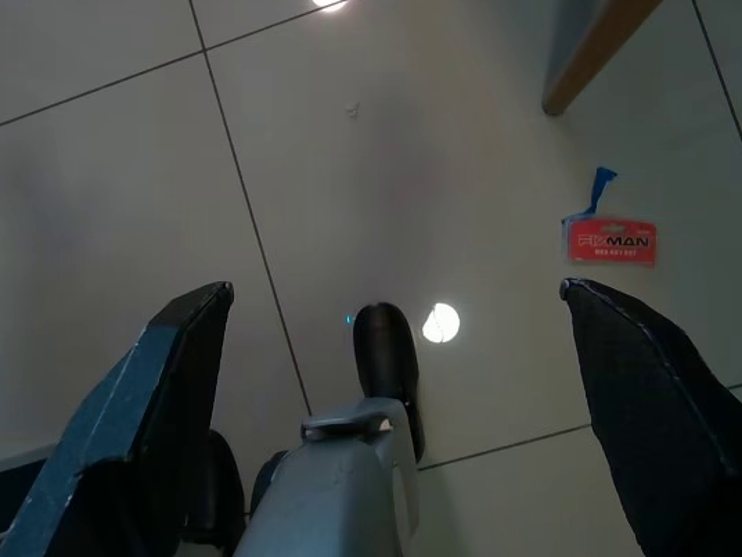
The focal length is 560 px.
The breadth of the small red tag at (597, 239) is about 4.9 cm.
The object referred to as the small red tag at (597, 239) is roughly 10.0 cm long.
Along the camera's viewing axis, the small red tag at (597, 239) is 66.0 cm out.
